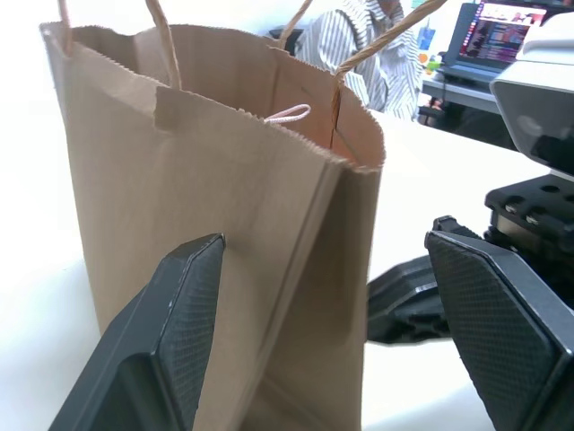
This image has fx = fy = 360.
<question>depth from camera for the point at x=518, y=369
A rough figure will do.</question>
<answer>The point at x=518, y=369 is at a depth of 6 cm.</answer>
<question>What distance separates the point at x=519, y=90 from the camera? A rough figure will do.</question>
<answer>The image puts the point at x=519, y=90 at a depth of 11 cm.</answer>
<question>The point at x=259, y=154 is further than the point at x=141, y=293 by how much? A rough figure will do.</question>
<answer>The point at x=259, y=154 is more remote from the camera than the point at x=141, y=293 by 2 cm.</answer>
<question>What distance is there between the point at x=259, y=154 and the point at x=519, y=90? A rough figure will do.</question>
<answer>The point at x=259, y=154 and the point at x=519, y=90 sit about 8 cm from each other.</answer>
